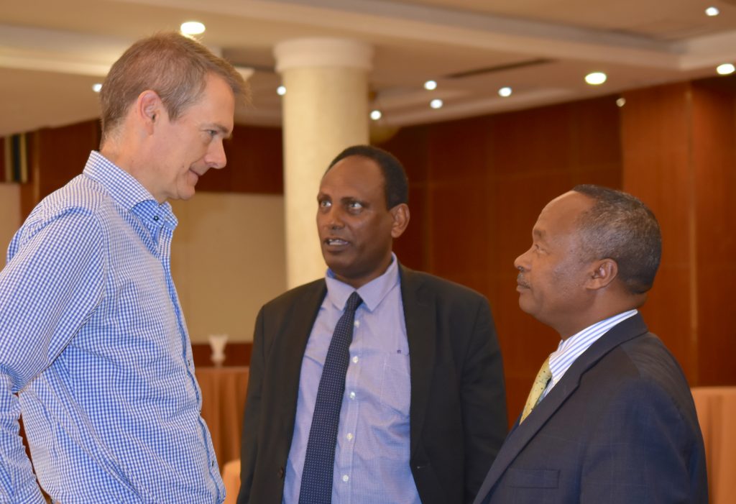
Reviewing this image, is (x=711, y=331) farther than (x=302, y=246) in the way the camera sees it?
Yes

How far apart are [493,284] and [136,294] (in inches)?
438

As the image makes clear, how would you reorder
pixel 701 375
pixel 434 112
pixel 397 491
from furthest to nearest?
pixel 434 112 > pixel 701 375 > pixel 397 491

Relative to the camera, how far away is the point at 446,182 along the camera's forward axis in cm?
1345

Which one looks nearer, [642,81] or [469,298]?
[469,298]

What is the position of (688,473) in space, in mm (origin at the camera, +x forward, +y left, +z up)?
(1943, -624, -431)

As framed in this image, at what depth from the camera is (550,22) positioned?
8.89 meters

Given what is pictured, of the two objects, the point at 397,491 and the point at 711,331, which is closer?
the point at 397,491

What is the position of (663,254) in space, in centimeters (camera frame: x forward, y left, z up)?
(1030, -305, -2)

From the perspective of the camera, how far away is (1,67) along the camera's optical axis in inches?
307

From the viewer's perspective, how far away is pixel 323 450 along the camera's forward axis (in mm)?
2646

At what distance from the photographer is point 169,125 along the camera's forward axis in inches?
74.5

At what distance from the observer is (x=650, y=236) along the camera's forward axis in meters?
2.19

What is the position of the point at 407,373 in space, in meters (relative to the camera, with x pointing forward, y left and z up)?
(2.75, -0.11, -0.33)

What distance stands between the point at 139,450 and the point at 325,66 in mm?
6803

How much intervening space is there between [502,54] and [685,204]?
2.87m

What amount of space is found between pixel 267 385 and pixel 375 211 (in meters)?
0.59

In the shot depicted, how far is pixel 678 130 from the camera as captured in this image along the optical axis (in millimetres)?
10570

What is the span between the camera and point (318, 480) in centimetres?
263

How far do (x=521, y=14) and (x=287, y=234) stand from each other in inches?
108

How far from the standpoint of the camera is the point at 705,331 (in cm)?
1041

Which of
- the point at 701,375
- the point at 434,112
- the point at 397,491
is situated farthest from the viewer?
the point at 434,112

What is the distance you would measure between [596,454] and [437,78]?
8.75 meters
